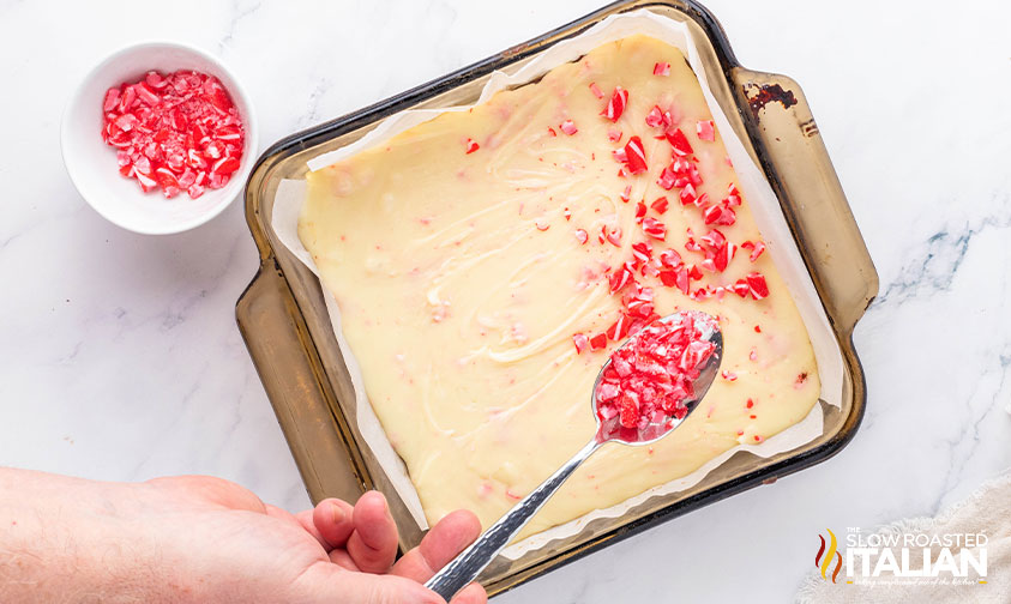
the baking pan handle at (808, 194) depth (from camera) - 564 millimetres.
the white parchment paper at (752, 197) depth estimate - 576 millimetres.
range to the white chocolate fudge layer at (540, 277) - 588 millimetres.
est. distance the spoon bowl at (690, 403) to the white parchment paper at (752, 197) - 94 millimetres.
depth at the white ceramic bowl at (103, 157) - 595 millimetres.
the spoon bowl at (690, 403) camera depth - 572 millimetres.
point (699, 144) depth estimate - 582 millimetres.
